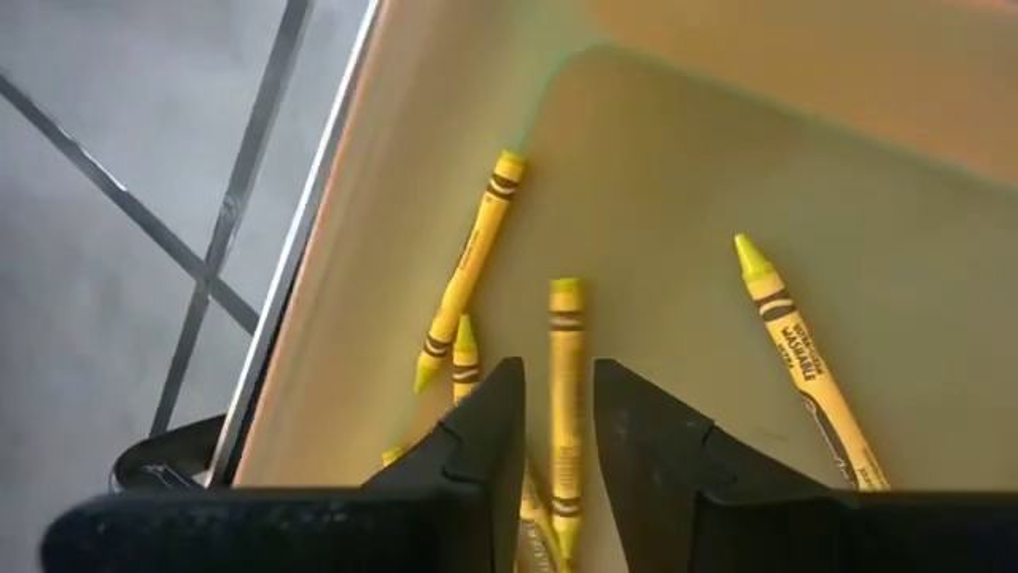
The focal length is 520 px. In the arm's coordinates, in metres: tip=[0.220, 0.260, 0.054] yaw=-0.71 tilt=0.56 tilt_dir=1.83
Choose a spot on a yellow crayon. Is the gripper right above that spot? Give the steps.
Yellow crayon: pixel (506, 174)
Going straight down, the gripper lands at: (630, 346)
Error right in the picture ≈ -0.038 m
Error up in the picture ≈ 0.055 m
Picture right, in the arm's axes = (cos(yaw), sin(yaw)) = (cos(-0.71), sin(-0.71)) = (0.758, -0.652)
Picture up, in the arm's axes = (-sin(yaw), cos(yaw)) = (0.652, 0.758)
Move = error right × picture right + error up × picture up = -0.038 × (0.758, -0.652) + 0.055 × (0.652, 0.758) = (0.007, 0.066) m
New position = tip + move = (0.220, 0.260) + (0.007, 0.066) = (0.227, 0.326) m
Distance to move = √(0.007² + 0.066²) = 0.066 m
Lined up (within 0.02 m)? 0.066 ≥ 0.02, so no
